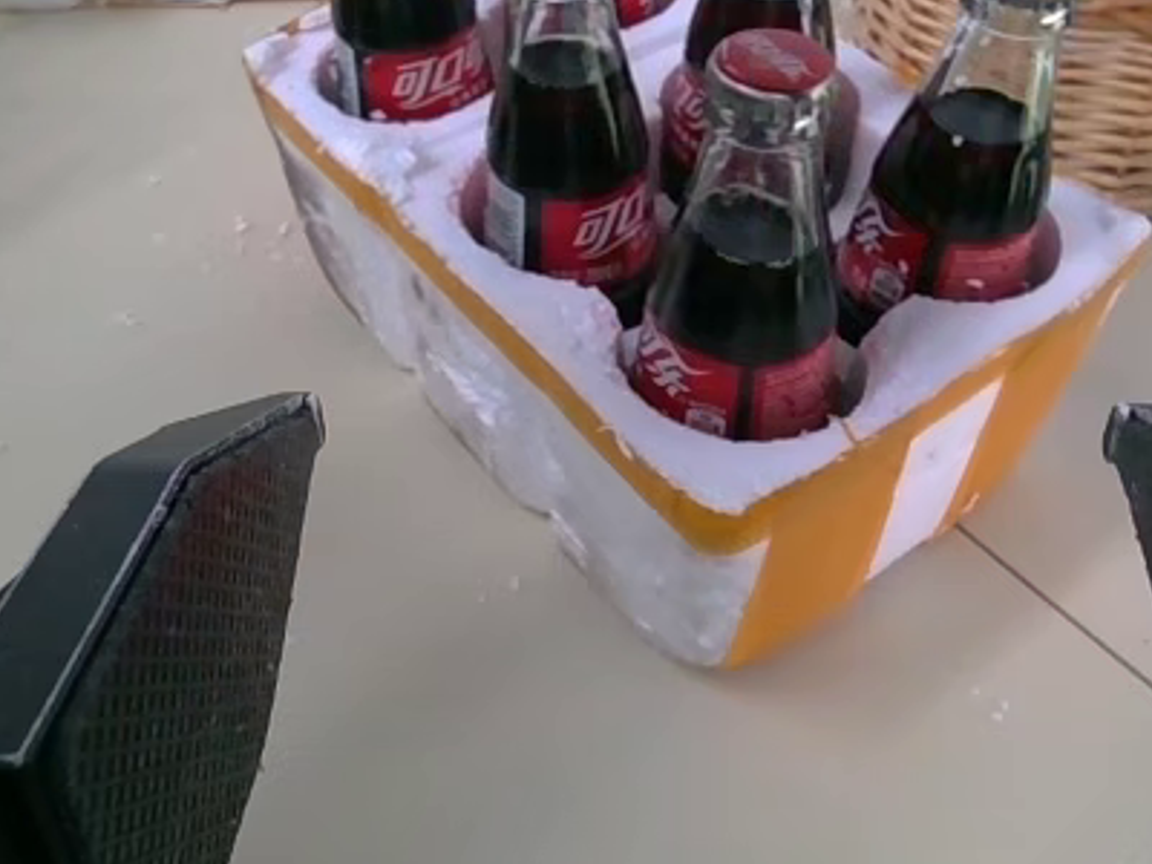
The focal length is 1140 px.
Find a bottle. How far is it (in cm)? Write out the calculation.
Pixel: (951, 226)
Opposite edges: (899, 118), (1048, 179)
Span in pixels = √((1048 − 899)² + (179 − 118)²) = 161 px
Actual span ≈ 4.2 cm
Depth = focal length × actual span / span in pixels = 1140 × 4.2 / 161 = 29.7 cm
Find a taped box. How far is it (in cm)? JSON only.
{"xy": [727, 545], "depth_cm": 26.9}
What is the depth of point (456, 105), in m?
0.380
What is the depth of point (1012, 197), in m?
0.295
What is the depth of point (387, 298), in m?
0.387
